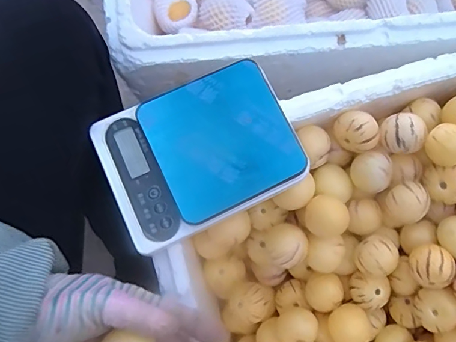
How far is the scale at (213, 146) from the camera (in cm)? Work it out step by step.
Edges: (112, 192), (283, 111)
Actual span ≈ 17.0 cm
Apparent span = √((283 − 112)² + (192 − 111)²) = 189 px
Focal length ≈ 440 px
Distance = focal length × actual span ÷ apparent span = 440 × 17.0 ÷ 189 = 39.6 cm
